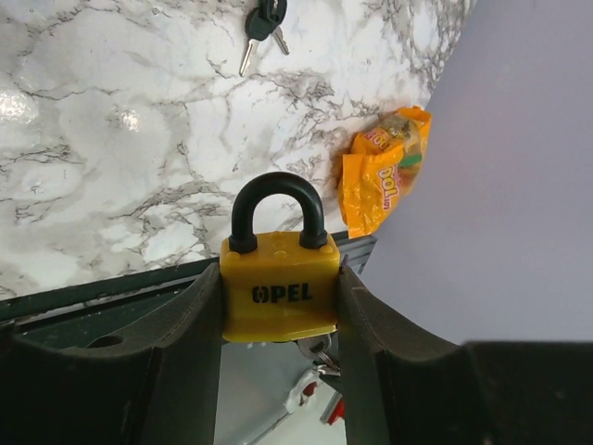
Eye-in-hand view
Question: Is the yellow OPEL padlock narrow enough to fit between the fingers when they open to 0.07 m? (yes/no)
Answer: Yes

Question: i want the thin silver key blade at pixel (252, 46) where the black shackle at pixel (279, 183) is. how far left/right, up/down and forward/back in camera terms? Answer in m. A rough figure will do.
Answer: Right 0.03 m, down 0.13 m and back 0.17 m

Question: Camera-relative depth: does the thin silver key blade move closer or farther to get to the yellow OPEL padlock?
Answer: Closer

Question: If the robot picked up the yellow OPEL padlock and carried it over to the black shackle, would it move up or down in the image?
Answer: Up

